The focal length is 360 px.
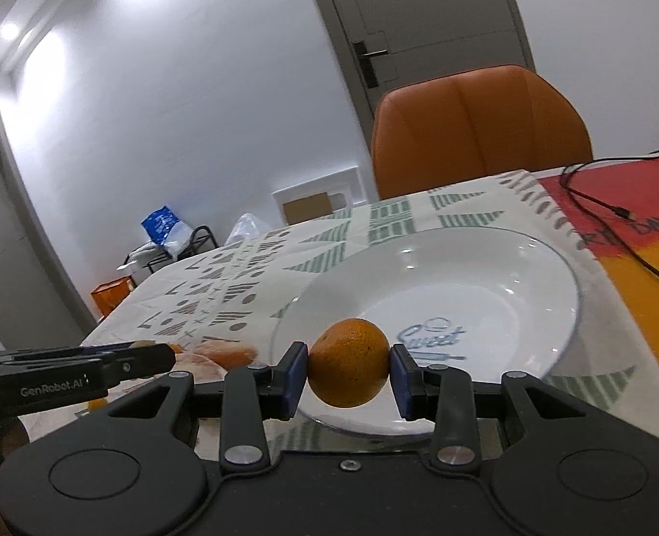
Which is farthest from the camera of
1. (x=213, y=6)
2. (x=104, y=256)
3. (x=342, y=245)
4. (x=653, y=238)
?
(x=104, y=256)

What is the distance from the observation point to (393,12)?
1327 millimetres

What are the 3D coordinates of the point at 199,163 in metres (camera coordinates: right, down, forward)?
(-0.732, -0.578, 1.874)

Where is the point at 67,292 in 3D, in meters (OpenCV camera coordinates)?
(-2.067, 0.196, 2.302)

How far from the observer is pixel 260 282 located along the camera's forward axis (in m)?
0.417

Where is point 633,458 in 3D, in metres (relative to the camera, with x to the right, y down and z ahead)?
(0.054, 0.035, 0.041)

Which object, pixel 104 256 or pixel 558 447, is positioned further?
pixel 104 256

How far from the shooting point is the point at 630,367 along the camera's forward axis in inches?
5.67

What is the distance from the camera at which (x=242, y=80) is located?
1613mm

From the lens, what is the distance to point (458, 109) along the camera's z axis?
69.8 centimetres

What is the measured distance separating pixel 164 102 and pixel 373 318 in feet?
6.507

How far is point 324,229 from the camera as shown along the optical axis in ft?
1.699

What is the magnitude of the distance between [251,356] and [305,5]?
1.695m

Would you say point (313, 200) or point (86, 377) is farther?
point (313, 200)

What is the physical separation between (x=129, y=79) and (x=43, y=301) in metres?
1.765

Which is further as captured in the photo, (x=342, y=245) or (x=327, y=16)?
(x=327, y=16)

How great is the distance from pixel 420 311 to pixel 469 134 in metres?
0.589

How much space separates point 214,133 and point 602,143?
179.7cm

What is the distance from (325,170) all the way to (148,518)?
1810 mm

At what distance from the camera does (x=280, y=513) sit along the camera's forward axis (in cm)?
4.4

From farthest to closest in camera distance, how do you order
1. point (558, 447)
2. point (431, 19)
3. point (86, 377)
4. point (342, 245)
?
point (431, 19) → point (342, 245) → point (86, 377) → point (558, 447)

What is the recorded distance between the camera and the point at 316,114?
64.66 inches

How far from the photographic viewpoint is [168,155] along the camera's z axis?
1878 millimetres
